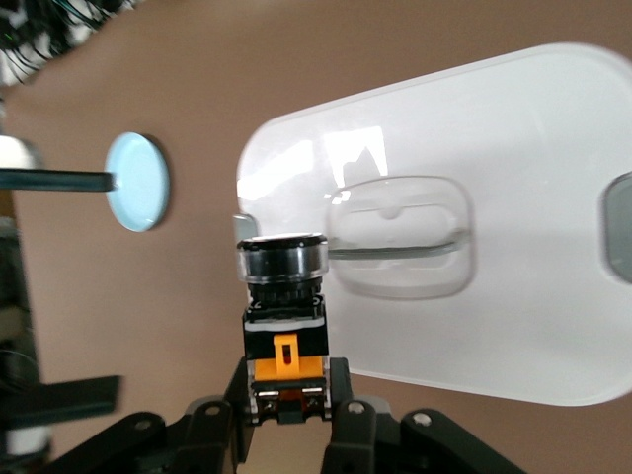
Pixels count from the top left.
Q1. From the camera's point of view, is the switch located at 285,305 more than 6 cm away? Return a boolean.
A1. True

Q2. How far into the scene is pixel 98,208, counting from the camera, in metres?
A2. It's about 0.830 m away.

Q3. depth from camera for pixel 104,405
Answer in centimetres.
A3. Maybe 26.0 cm.

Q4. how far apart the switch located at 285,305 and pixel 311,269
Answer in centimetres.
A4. Somewhere around 1.6 cm.

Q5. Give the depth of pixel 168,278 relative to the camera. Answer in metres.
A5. Estimated at 0.717 m.

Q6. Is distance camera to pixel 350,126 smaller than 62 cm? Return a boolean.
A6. True

